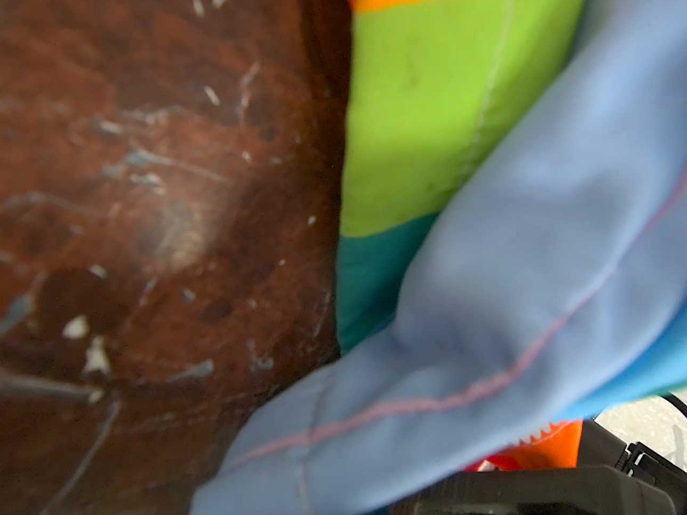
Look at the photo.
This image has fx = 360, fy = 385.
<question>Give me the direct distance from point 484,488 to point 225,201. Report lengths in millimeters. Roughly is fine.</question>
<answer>126 mm.</answer>
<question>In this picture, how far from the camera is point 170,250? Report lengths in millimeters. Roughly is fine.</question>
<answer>51 mm.</answer>
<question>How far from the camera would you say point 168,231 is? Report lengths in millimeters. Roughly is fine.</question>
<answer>50 mm.</answer>
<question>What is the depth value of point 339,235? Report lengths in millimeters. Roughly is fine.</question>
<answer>71 mm.</answer>
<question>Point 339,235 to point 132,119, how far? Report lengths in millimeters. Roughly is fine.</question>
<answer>40 mm.</answer>
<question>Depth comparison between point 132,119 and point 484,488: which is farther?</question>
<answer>Point 484,488.</answer>
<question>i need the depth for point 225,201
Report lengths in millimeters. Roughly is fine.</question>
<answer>54 mm.</answer>
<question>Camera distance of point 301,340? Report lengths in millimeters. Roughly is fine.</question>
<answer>78 mm.</answer>
